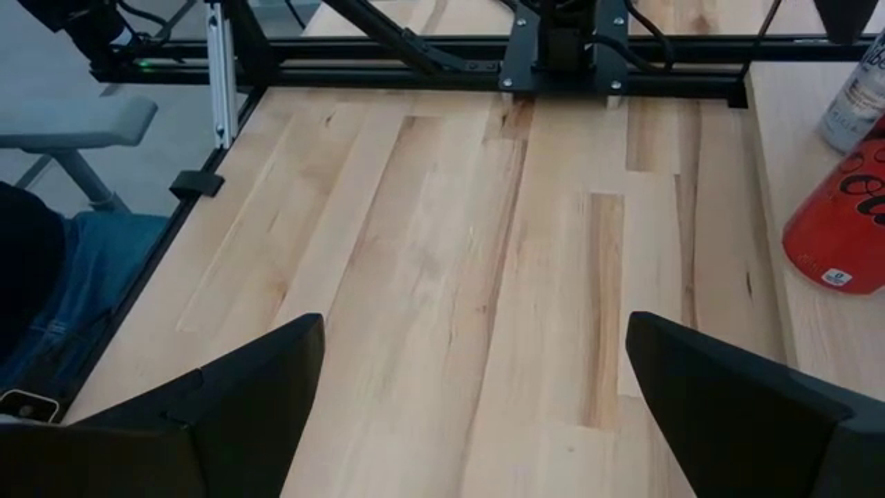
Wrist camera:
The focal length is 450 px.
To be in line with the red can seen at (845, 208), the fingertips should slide 21.6 cm right.
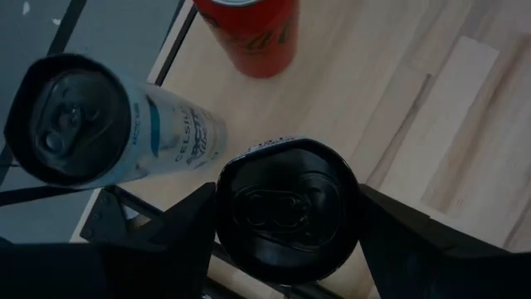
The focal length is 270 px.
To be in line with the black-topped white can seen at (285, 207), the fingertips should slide 0.3 cm left.
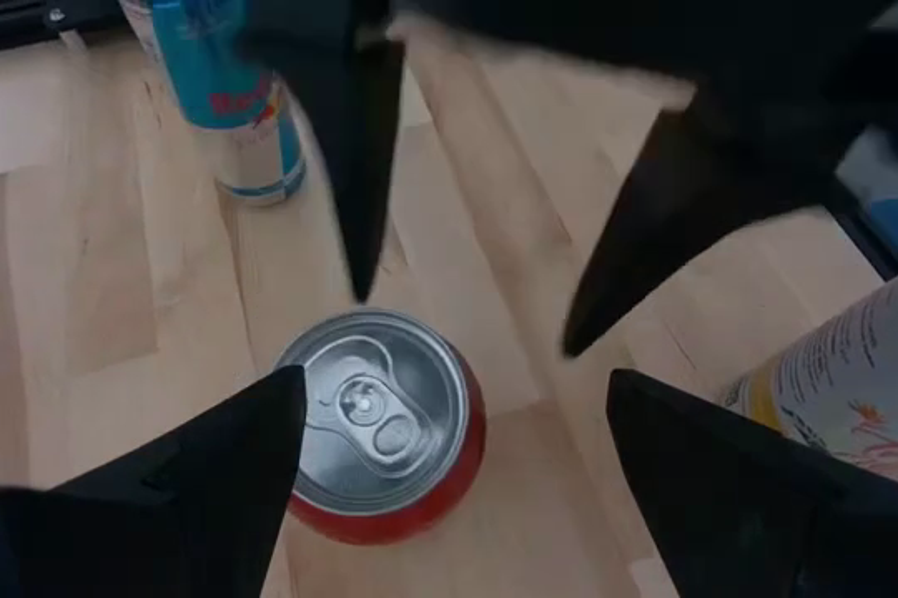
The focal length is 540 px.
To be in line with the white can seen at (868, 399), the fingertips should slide 13.2 cm right.
